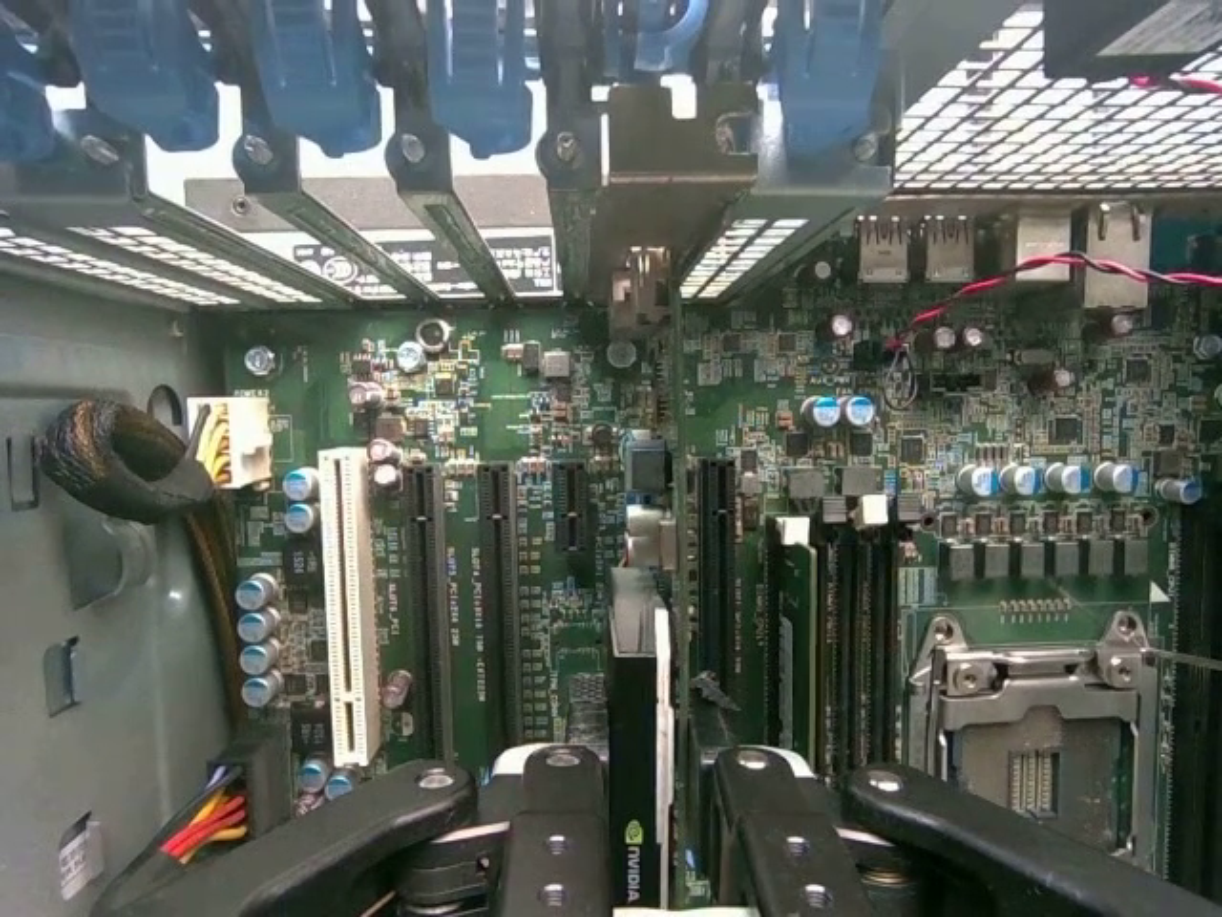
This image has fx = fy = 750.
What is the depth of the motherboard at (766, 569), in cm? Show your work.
Real size ≈ 27.1 cm
Endpoints: (240, 604), (1177, 542)
Size in the image = sqrt((1177 - 240)^2 + (604 - 542)^2) = 939 px
Distance = focal length * real size / size in the image = 750 * 27.1 / 939 = 21.6 cm
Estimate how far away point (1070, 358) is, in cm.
21.6
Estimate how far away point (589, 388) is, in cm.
21.2
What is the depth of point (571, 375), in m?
0.211
